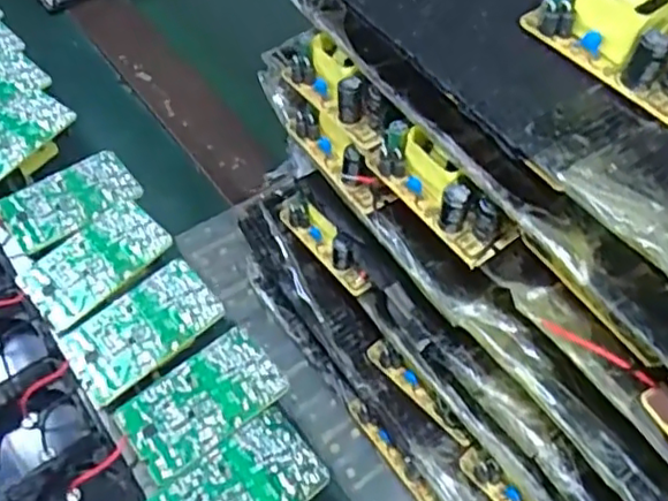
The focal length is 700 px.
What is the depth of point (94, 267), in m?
0.323
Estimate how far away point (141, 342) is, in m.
0.301
